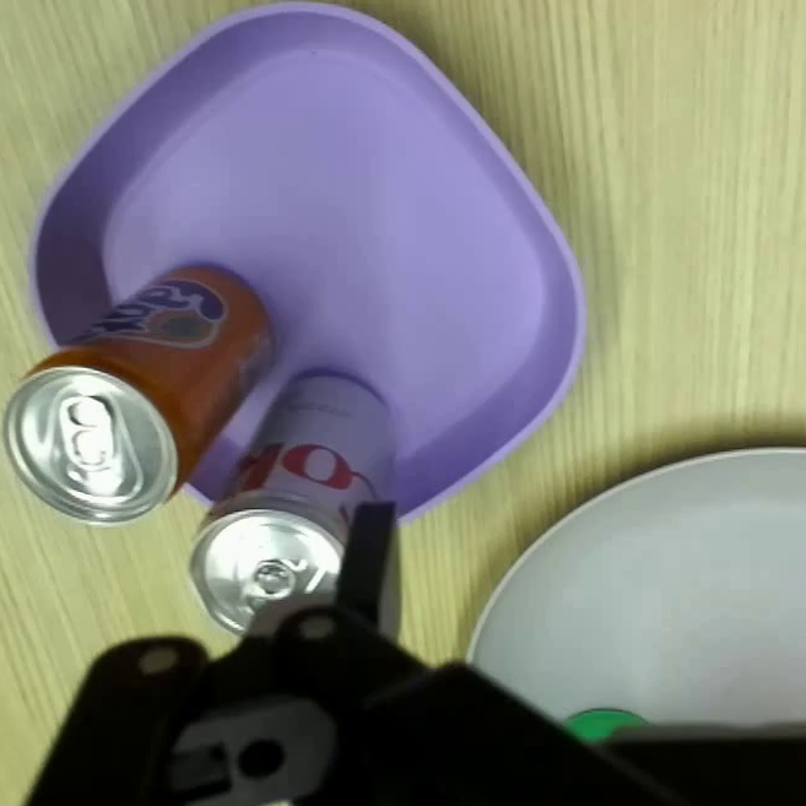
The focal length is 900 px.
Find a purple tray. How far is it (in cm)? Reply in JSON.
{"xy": [298, 163], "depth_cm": 33.6}
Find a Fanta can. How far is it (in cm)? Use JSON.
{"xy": [124, 406], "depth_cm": 26.1}
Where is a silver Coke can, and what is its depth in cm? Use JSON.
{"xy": [314, 468], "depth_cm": 30.8}
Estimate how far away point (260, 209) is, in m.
0.345
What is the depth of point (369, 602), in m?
0.127
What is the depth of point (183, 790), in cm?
10.2
